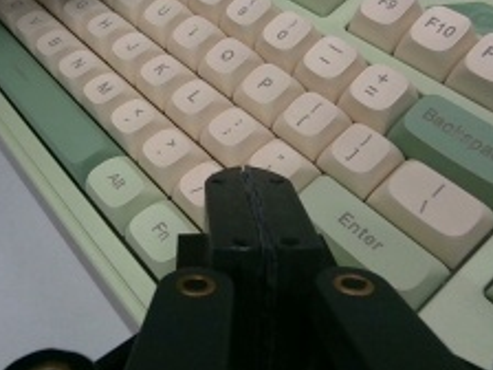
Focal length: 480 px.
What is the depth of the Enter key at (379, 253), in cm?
11.6
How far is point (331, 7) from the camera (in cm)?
16.8
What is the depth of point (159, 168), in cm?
14.6
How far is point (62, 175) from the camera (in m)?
0.159
